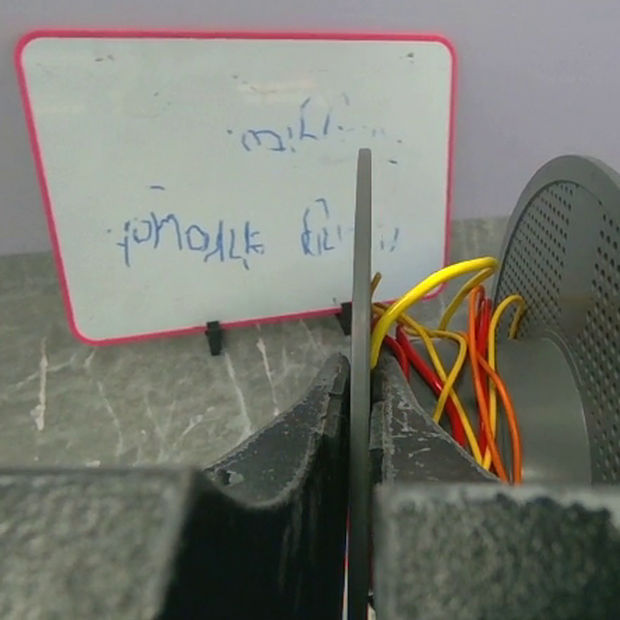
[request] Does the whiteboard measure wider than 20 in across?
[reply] no
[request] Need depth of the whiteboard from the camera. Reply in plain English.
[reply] Somewhere near 23.0 in.
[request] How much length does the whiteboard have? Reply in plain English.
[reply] I'd guess 16.4 in.
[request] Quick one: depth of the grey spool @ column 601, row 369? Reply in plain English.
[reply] I'd say 6.3 in.
